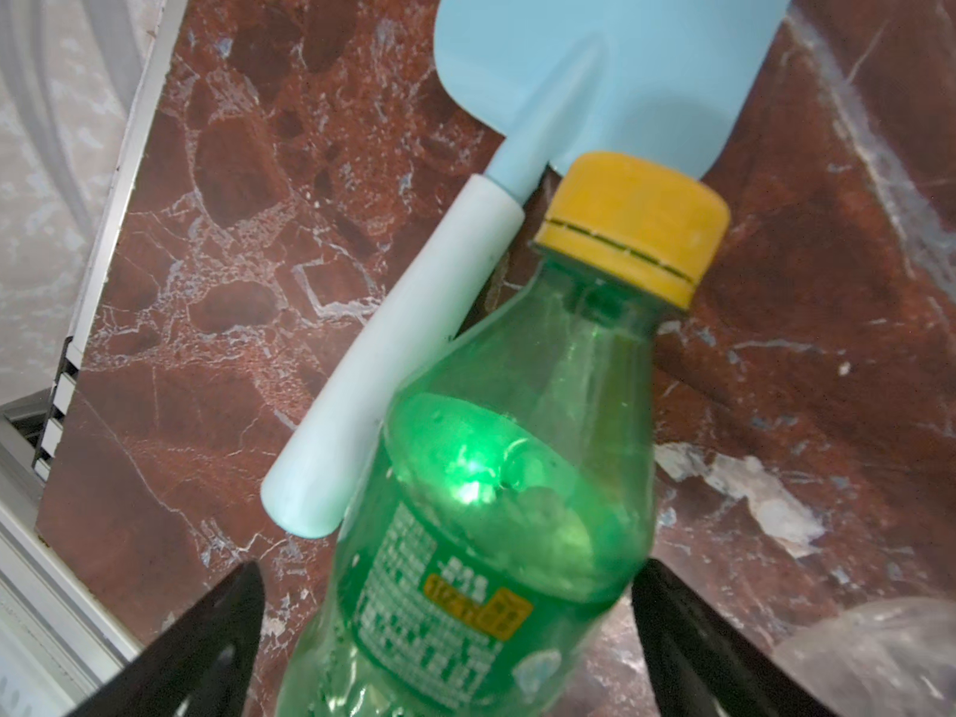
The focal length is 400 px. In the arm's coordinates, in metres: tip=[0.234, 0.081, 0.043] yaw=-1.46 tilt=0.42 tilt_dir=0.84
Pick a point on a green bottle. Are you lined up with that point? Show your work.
Green bottle: pixel (497, 496)
Spot straight below the gripper: (445, 589)
Gap right in the image ≈ 0.015 m
Gap up in the image ≈ 0.033 m
Image right, in the arm's axes = (cos(yaw), sin(yaw)) = (cos(-1.46), sin(-1.46)) = (0.111, -0.994)
Image up, in the arm's axes = (-sin(yaw), cos(yaw)) = (0.994, 0.111)
Move = gap right × image right + gap up × image up = 0.015 × (0.111, -0.994) + 0.033 × (0.994, 0.111) = (0.034, -0.011) m
Target = tip + move = (0.234, 0.081) + (0.034, -0.011) = (0.268, 0.070) m
Length of the move = √(0.034² + (-0.011)²) = 0.036 m
Lined up (within 0.02 m)? 0.036 ≥ 0.02, so no
